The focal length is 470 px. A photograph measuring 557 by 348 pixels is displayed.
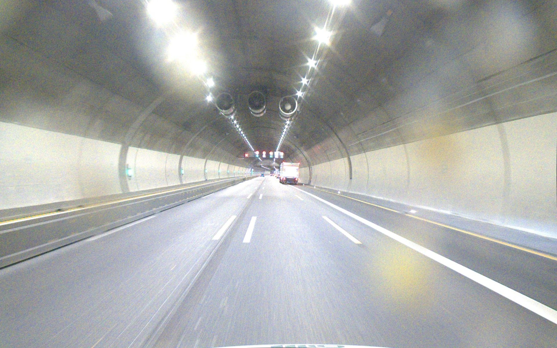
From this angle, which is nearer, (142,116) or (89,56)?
(89,56)

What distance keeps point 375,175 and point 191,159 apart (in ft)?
98.7

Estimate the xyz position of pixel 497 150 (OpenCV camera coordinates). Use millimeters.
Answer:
(6802, -625, 14827)

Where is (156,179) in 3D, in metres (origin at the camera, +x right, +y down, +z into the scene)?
(-10.66, 0.70, 39.57)

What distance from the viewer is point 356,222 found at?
49.3ft

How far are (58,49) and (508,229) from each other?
1576cm

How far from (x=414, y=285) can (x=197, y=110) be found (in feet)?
118

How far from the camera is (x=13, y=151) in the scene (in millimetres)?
17497

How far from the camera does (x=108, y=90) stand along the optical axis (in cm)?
2267

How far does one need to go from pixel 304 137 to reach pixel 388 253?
52.2m

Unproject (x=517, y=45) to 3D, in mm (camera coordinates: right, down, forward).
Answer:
(5788, -2953, 11577)

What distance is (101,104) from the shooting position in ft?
76.7

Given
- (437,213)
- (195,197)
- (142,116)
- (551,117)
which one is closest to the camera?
(551,117)

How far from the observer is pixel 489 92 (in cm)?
1410

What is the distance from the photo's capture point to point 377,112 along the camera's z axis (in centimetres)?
2585

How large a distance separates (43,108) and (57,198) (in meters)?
4.04

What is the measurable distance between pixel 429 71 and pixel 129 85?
15275 millimetres

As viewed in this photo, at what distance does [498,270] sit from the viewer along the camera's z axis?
7.61 meters

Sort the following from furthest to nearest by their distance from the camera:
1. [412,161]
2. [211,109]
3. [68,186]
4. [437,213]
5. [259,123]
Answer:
[259,123], [211,109], [412,161], [68,186], [437,213]

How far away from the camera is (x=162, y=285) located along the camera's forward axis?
6.28m

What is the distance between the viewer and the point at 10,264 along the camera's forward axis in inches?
294

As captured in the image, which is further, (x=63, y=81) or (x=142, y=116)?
(x=142, y=116)

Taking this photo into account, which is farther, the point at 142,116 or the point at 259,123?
the point at 259,123
